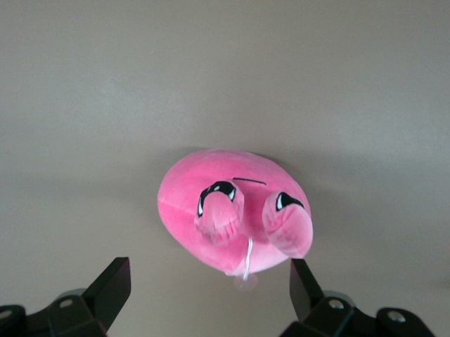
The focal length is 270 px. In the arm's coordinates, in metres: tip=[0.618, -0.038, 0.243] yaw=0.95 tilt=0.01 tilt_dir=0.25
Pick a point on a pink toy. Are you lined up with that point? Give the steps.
Pink toy: at (230, 205)
Spot straight below the gripper: (214, 237)
Offset right in the picture ≈ 0.013 m
Offset up in the picture ≈ 0.028 m
Picture right, in the arm's axes = (cos(yaw), sin(yaw)) = (cos(0.95), sin(0.95)) = (0.582, 0.813)
Picture up, in the arm's axes = (-sin(yaw), cos(yaw)) = (-0.813, 0.582)
Move = offset right × picture right + offset up × picture up = 0.013 × (0.582, 0.813) + 0.028 × (-0.813, 0.582) = (-0.015, 0.027) m
New position = tip + move = (0.618, -0.038) + (-0.015, 0.027) = (0.603, -0.011) m
Length of the move = √((-0.015)² + 0.027²) = 0.031 m
Lined up (within 0.02 m)? 0.031 ≥ 0.02, so no
